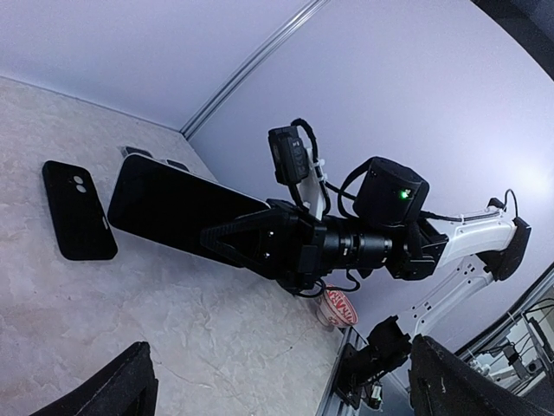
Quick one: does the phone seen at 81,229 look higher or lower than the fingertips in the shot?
higher
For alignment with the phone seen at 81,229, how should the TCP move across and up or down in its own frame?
0.231 metres to the left, then 0.071 metres down
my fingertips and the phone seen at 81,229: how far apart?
0.318 metres
